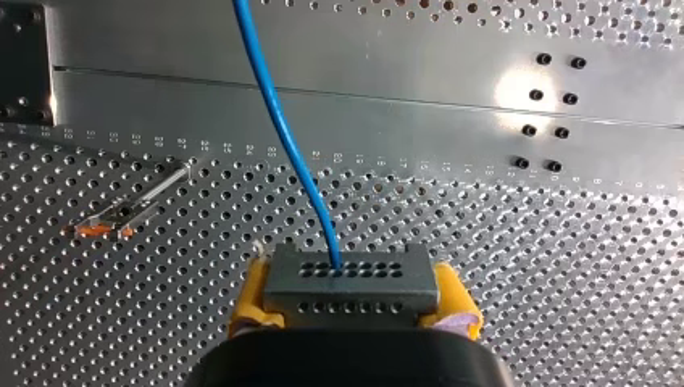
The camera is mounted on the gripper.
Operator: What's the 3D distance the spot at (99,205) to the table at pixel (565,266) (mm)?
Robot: 448mm
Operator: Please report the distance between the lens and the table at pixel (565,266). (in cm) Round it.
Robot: 48cm
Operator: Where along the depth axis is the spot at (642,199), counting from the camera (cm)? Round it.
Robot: 46cm
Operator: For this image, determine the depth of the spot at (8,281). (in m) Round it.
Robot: 0.47m
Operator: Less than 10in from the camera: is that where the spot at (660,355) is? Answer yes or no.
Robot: no
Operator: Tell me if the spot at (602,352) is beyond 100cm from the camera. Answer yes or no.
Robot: no
